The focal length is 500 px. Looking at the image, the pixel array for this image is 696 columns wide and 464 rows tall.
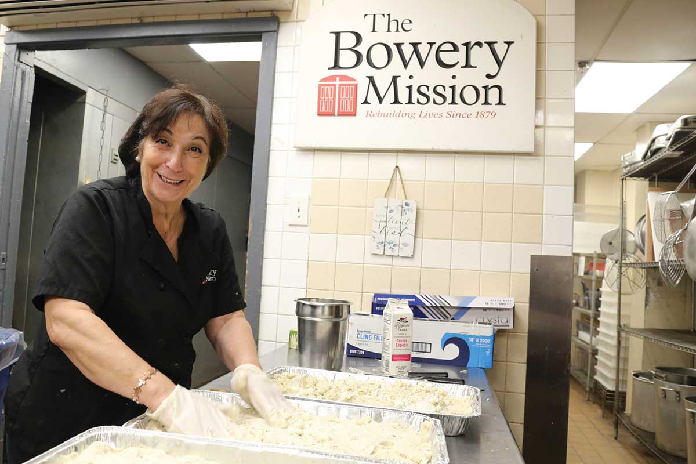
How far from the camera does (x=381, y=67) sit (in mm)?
2338

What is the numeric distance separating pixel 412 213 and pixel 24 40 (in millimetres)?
2356

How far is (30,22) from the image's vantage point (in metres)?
2.73

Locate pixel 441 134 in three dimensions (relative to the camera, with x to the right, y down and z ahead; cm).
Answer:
(43, -44, 227)

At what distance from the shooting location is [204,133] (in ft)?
4.65

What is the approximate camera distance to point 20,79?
9.17 ft

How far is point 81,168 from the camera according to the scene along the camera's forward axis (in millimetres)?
3602

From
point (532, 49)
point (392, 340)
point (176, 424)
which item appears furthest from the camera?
point (532, 49)

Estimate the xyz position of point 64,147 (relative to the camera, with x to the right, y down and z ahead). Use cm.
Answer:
(-207, -62, 362)

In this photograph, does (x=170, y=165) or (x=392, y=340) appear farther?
(x=392, y=340)

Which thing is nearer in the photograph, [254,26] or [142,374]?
[142,374]

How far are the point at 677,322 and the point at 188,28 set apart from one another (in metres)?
4.31

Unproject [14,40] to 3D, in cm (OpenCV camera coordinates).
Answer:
(-186, -107, 277)

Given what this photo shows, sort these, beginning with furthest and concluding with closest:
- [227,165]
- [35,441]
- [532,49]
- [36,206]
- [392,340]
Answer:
[227,165]
[36,206]
[532,49]
[392,340]
[35,441]

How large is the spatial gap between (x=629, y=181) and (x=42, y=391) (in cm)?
673

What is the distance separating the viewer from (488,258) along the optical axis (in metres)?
2.23

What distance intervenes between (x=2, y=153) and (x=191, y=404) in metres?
2.41

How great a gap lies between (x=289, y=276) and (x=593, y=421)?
12.4 feet

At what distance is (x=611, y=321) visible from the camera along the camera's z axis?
16.6 ft

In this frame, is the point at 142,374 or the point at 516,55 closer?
the point at 142,374

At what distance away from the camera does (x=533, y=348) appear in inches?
83.6

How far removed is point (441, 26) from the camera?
2.30 m

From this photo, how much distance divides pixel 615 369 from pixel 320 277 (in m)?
3.69
